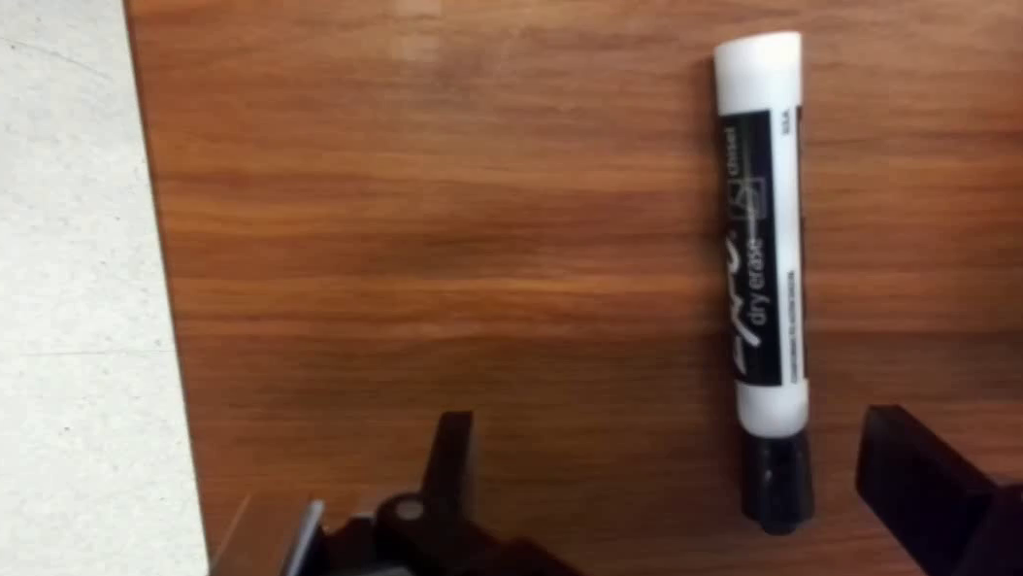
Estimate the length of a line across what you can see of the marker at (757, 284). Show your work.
Actual size ≈ 1.6 cm
Edge pixels: (727, 285), (803, 283)
Apparent size = √((803 − 727)² + (285 − 283)²) = 76 px
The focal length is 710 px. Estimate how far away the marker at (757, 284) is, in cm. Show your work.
Depth = focal length × actual size ÷ apparent size = 710 × 1.6 ÷ 76 = 14.9 cm
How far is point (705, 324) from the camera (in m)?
0.180
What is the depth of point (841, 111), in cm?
16.6
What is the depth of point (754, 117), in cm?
15.1
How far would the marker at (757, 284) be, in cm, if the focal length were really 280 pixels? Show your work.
Depth = focal length × actual size ÷ apparent size = 280 × 1.6 ÷ 76 = 5.9 cm
